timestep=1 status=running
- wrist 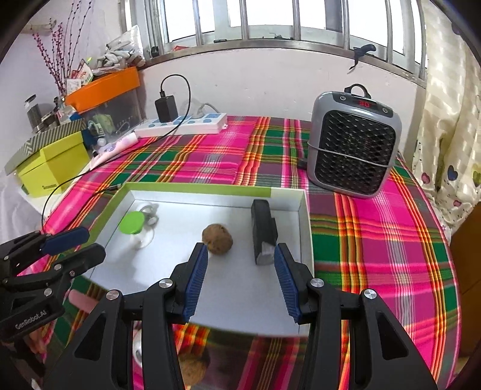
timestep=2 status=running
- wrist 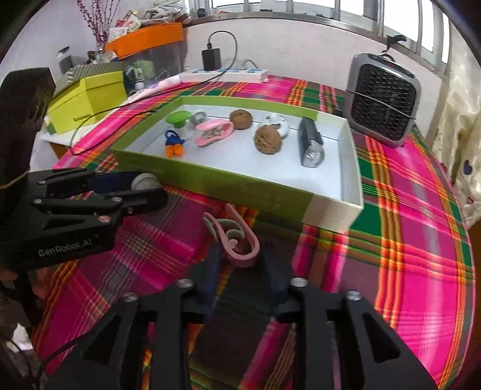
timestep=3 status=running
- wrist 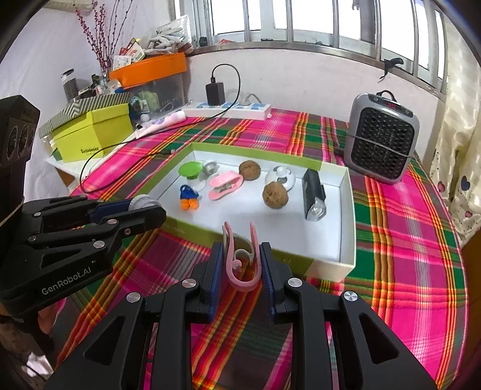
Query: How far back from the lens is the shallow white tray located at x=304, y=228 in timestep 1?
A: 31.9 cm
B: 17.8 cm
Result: B: 17.8 cm
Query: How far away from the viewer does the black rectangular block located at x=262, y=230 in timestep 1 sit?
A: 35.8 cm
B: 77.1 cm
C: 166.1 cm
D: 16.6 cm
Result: D: 16.6 cm
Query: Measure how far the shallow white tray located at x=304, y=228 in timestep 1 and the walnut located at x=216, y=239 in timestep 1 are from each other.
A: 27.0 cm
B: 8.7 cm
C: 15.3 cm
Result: B: 8.7 cm
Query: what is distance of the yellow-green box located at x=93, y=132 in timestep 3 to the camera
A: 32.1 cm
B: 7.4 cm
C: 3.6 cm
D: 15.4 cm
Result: A: 32.1 cm
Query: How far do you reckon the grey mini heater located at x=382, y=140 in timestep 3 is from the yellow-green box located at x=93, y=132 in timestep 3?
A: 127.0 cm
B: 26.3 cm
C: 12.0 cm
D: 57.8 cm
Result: D: 57.8 cm
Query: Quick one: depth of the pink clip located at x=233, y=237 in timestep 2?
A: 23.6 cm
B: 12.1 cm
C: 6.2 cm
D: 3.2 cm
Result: B: 12.1 cm
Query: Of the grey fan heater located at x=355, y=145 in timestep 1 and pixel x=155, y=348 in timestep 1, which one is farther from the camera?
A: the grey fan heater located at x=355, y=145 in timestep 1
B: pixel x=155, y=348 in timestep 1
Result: A: the grey fan heater located at x=355, y=145 in timestep 1
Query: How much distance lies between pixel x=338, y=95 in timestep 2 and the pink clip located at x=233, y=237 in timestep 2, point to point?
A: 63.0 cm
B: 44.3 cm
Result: B: 44.3 cm
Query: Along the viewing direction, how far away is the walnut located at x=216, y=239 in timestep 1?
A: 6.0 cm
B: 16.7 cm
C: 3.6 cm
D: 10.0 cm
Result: B: 16.7 cm
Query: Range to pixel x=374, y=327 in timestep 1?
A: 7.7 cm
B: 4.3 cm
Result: B: 4.3 cm
